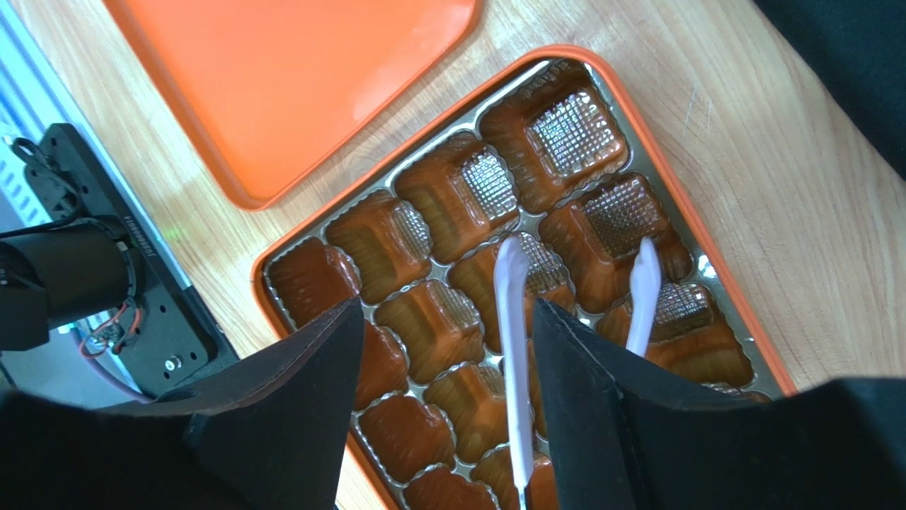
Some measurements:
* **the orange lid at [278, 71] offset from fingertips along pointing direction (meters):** 0.150
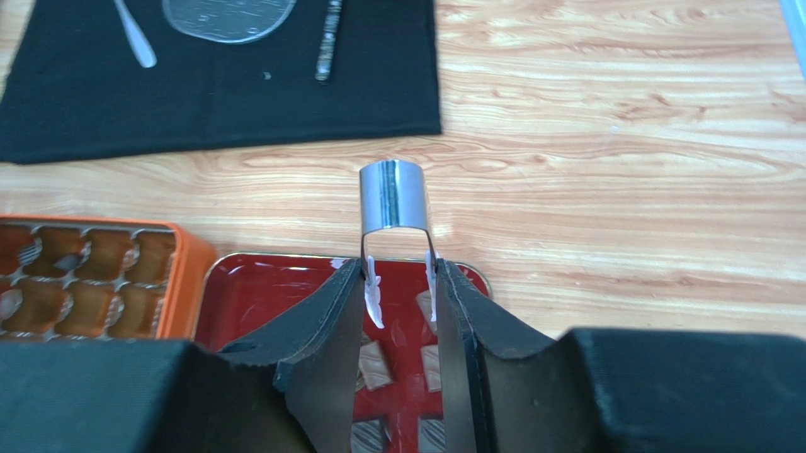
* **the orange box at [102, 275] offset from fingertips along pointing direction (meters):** 0.095
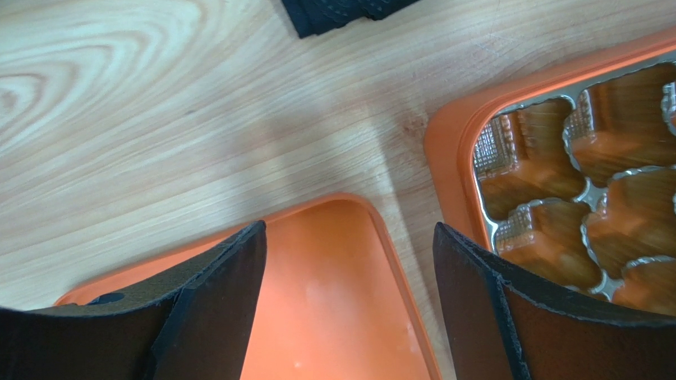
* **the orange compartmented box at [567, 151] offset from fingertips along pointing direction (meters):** 0.027
